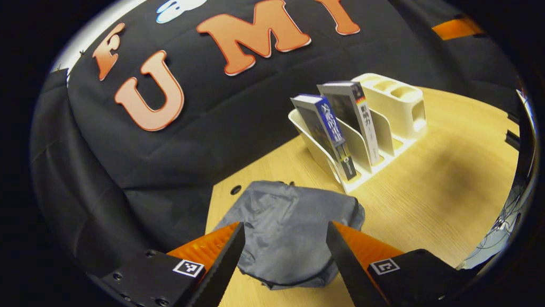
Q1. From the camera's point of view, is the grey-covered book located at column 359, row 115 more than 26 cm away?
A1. Yep.

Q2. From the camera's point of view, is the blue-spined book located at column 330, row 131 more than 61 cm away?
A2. Nope.

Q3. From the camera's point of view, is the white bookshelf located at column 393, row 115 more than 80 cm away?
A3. Nope.

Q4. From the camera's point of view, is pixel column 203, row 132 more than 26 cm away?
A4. Yep.

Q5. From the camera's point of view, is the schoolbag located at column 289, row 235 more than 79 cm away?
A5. Nope.

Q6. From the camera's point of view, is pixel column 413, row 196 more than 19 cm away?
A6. Yep.

